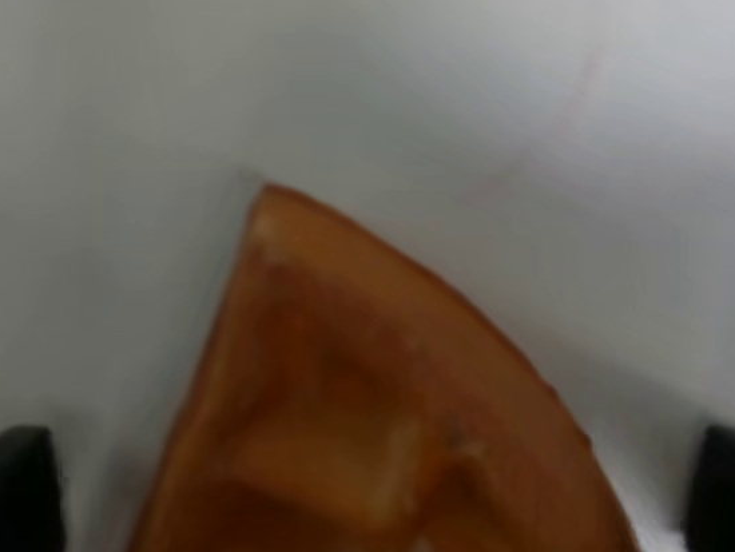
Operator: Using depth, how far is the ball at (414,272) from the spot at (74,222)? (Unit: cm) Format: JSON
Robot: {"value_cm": null}
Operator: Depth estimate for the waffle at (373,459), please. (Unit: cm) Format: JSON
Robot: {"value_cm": 9.9}
